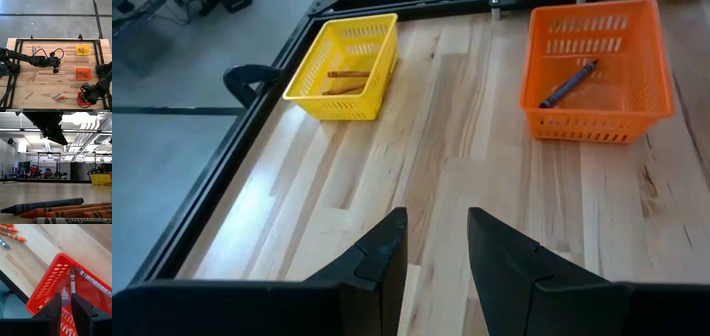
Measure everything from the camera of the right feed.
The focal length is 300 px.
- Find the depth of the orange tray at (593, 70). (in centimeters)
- 33.3 centimeters
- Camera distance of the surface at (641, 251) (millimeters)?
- 232 millimeters
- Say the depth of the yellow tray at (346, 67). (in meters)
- 0.451 meters
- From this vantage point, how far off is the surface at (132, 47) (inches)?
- 109.4 inches
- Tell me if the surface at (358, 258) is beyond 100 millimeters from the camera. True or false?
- false
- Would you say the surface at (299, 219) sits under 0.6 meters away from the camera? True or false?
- true
